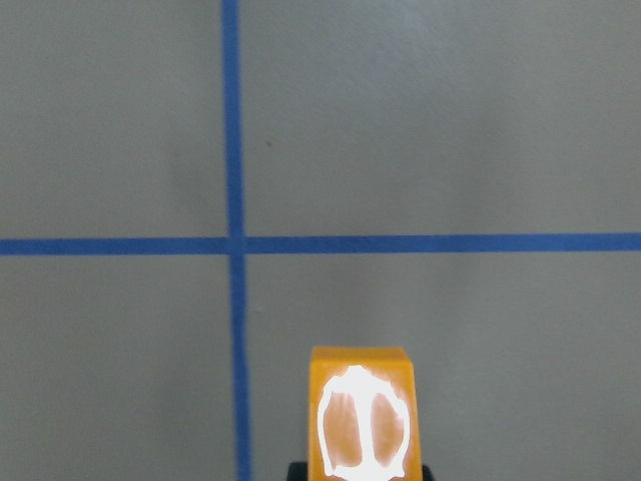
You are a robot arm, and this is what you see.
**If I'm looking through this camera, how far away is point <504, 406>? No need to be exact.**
10 inches

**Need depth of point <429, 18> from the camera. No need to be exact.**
10 inches

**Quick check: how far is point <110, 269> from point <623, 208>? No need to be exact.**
11 inches

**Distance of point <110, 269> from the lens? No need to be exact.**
11 inches

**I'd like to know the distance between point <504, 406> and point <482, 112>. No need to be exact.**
6 inches

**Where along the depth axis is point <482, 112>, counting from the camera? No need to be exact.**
10 inches

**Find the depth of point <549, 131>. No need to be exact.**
10 inches

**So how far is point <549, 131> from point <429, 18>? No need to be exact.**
4 inches

